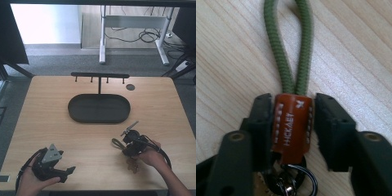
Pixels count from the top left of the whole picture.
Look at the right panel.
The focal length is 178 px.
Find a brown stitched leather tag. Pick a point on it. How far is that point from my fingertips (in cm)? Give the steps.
Where the fingertips would meet: at (292, 108), depth ≈ 11.2 cm
Brown stitched leather tag: at (292, 126), depth ≈ 8.5 cm
Forward = object depth − fingertip depth = 8.5 − 11.2 = -2.7 cm
Right of the fingertips ≈ -0.2 cm
Down from the fingertips ≈ 0.7 cm
Straight-line distance = √(forward² + right² + down²) = √((-2.7)² + (-0.2)² + 0.7²) = 2.8 cm
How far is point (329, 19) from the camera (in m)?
0.11
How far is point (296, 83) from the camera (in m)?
0.11
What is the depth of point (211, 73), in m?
0.12
